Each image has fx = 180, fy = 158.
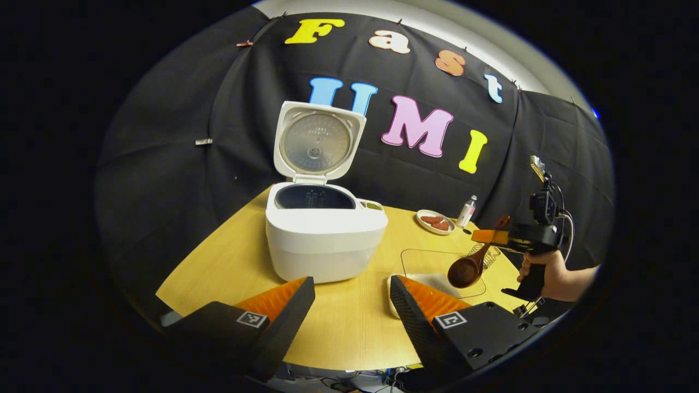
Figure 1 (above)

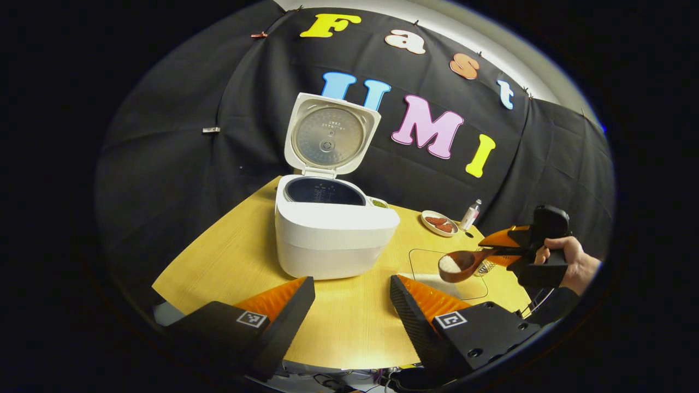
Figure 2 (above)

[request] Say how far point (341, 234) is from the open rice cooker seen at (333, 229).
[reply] 0.8 in
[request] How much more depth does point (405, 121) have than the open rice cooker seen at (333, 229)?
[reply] 18.8 in
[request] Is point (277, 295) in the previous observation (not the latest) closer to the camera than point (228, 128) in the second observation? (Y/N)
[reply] Y
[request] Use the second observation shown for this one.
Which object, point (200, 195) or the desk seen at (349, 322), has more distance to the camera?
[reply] Point (200, 195)
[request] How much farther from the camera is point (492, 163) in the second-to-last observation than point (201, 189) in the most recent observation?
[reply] 5.4 in
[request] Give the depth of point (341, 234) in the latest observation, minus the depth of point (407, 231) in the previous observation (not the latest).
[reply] -15.7 in
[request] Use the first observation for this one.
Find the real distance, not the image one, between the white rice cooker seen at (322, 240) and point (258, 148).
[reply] 30.2 in
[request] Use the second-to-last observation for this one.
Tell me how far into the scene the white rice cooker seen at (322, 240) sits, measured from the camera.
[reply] 10.7 in
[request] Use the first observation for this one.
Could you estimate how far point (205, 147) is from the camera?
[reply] 24.8 in
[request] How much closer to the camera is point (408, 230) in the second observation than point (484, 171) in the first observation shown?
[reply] 6.6 in
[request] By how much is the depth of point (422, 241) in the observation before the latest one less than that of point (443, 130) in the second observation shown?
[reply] 5.1 in
